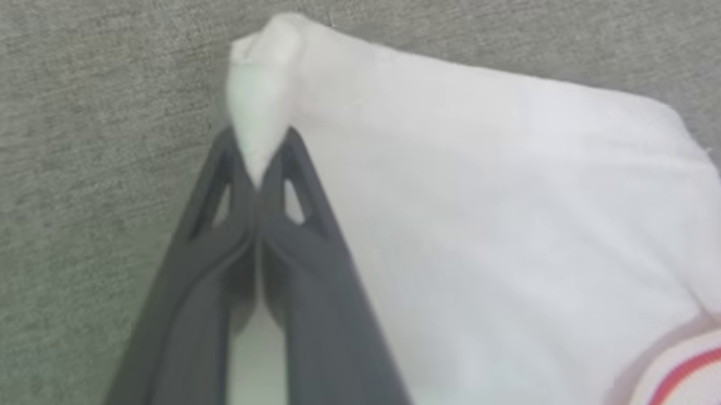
Question: How far is the point at (498, 147) from where the picture was taken in inches? Number only.
Answer: 6.2

Question: Checking: how far is the point at (81, 198) from my camera right now in inches? Number only.
Answer: 5.2

Question: Depth order question: does the point at (78, 181) come after the point at (629, 43) going away from the camera? Return a boolean.
Answer: False

Question: I want the one farther from the camera, the point at (141, 273) or the point at (716, 188).
Answer: point at (716, 188)

Question: Find the distance between the point at (628, 323) and the camera. In inches, please. Number only.
Answer: 6.4

Question: What's the straight distance from the point at (716, 188) over to the point at (78, 181) in inches? Number only.
Answer: 6.3

